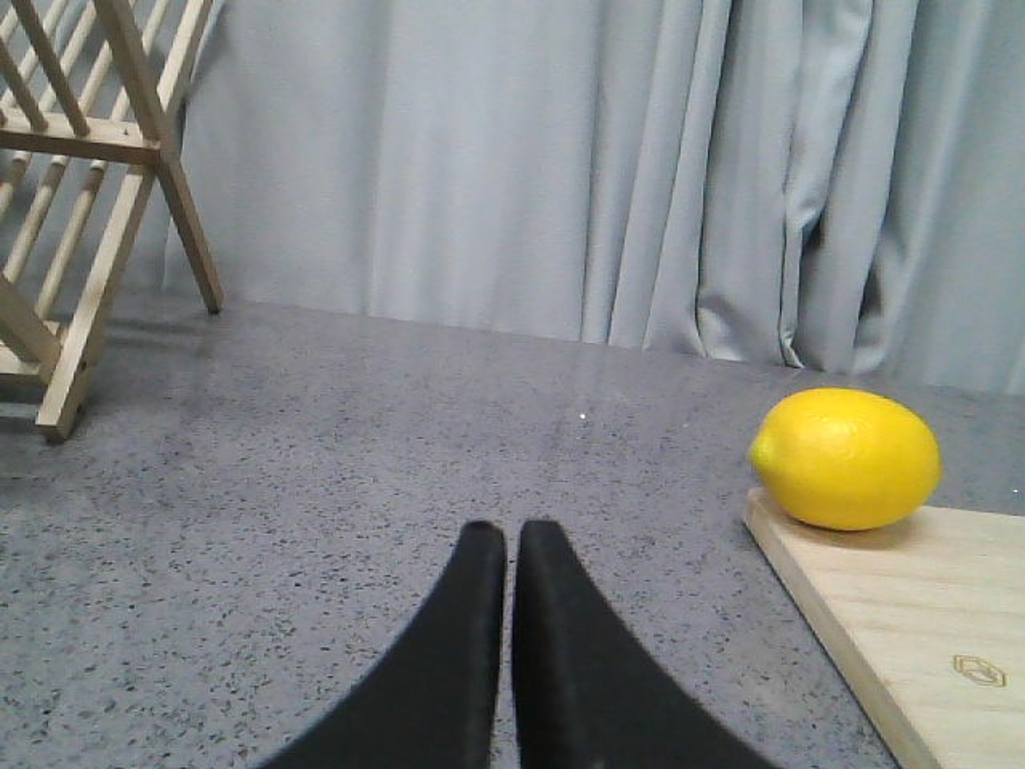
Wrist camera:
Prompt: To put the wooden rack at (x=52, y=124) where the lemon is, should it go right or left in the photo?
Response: right

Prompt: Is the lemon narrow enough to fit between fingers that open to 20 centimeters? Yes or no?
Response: Yes

